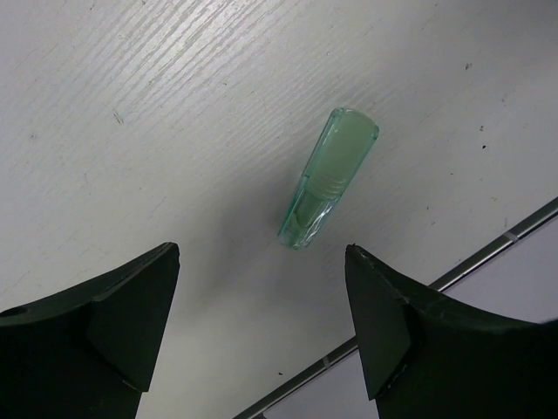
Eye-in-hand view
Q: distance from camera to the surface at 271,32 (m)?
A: 0.170
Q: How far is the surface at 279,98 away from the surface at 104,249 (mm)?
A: 137
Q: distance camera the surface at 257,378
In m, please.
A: 0.247
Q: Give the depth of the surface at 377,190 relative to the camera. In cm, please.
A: 20.0
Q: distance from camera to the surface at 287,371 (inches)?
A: 9.7
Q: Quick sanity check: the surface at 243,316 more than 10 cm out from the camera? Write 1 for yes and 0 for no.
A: 1
